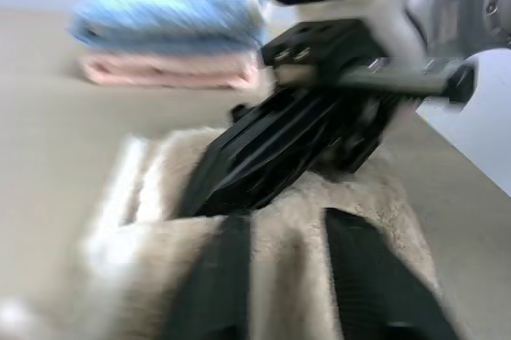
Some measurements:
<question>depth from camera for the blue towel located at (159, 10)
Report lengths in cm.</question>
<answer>It's 27.7 centimetres away.</answer>
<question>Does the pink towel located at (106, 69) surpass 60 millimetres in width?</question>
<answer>No.</answer>
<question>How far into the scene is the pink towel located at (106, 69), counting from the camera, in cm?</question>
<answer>It's roughly 32.6 centimetres from the lens.</answer>
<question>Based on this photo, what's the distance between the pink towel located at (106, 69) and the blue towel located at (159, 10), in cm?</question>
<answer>Approximately 8.3 centimetres.</answer>
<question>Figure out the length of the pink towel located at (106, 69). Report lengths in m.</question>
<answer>It's about 0.158 metres long.</answer>
